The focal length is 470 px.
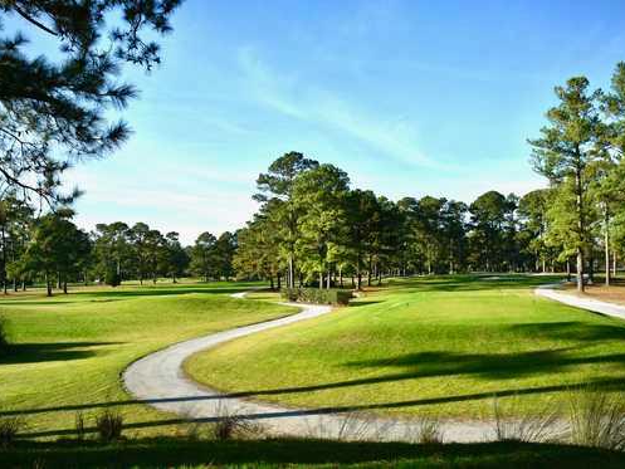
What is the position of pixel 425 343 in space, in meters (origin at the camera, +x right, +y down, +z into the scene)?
(3.46, 3.34, 14.24)

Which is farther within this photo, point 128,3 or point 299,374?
point 299,374

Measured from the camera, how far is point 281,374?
1363 centimetres

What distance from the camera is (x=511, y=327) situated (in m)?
14.6

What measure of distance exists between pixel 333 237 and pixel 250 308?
14.8 m

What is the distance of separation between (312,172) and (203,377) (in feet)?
119

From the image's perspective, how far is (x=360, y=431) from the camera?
7.98 meters

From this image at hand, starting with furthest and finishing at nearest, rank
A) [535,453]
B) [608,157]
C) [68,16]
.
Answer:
[608,157], [68,16], [535,453]

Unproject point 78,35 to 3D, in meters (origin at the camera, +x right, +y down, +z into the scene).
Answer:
(-3.84, -3.26, 7.72)

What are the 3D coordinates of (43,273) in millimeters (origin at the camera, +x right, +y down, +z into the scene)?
(-33034, 4795, 57823)

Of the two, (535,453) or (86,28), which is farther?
(86,28)

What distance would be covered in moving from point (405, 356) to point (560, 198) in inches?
1300

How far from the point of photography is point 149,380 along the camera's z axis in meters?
14.0

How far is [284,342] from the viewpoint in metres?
16.4

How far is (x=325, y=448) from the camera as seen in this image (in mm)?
5717

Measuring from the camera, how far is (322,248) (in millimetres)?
49834

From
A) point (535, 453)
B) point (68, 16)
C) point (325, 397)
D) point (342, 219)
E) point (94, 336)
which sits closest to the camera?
point (535, 453)

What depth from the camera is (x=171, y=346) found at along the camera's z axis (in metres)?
19.9

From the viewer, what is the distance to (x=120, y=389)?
1306cm

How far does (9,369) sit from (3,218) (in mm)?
10215

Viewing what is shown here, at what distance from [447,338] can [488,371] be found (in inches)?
94.0

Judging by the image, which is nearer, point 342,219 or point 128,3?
point 128,3

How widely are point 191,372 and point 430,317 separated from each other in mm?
8408
